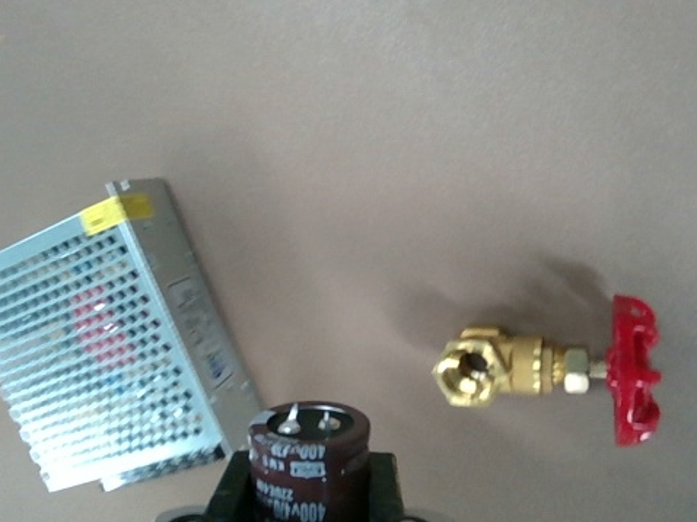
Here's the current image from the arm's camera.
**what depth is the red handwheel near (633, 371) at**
177 mm

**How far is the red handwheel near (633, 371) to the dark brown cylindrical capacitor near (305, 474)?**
113 mm

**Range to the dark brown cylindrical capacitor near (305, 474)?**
127 mm

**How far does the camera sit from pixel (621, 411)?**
180 mm

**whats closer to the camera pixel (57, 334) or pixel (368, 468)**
Pixel (368, 468)

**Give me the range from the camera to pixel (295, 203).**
241 mm

